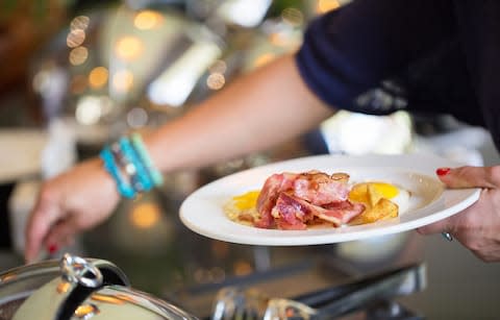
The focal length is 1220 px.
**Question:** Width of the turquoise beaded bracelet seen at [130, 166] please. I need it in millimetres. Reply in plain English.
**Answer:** About 64 millimetres across.

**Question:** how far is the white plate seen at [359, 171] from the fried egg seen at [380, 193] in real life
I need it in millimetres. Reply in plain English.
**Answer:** approx 56 millimetres

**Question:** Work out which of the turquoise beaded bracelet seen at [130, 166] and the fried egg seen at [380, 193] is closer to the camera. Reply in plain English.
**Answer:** The fried egg is closest.

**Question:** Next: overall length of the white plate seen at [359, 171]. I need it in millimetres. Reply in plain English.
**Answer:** around 251 millimetres

